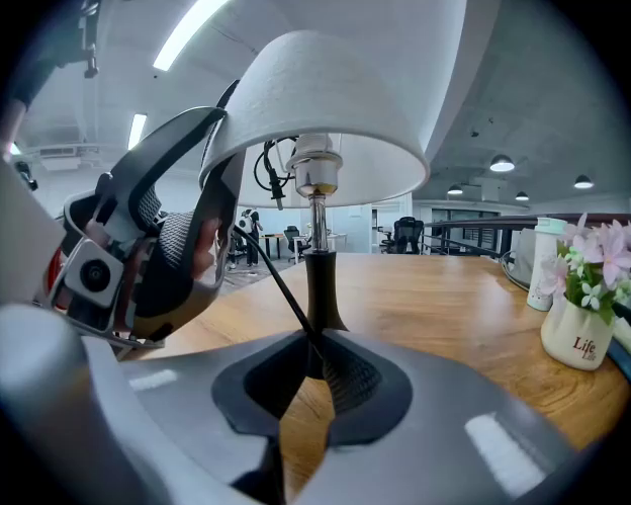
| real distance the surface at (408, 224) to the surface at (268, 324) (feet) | 9.1 |
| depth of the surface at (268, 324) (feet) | 0.8 |
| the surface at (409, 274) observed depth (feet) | 1.5 |
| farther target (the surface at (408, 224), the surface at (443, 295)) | surface at (408, 224) |
